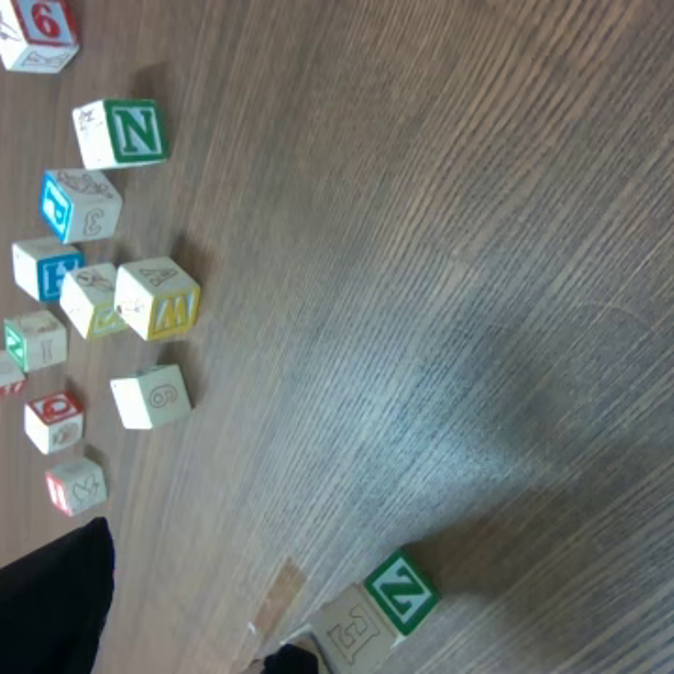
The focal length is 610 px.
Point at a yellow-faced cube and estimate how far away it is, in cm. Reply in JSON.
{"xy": [156, 300], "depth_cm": 30.5}
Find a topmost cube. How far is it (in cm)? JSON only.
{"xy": [34, 34], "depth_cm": 31.5}
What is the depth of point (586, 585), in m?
0.231
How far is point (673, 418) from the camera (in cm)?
19.4
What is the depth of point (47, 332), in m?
0.428
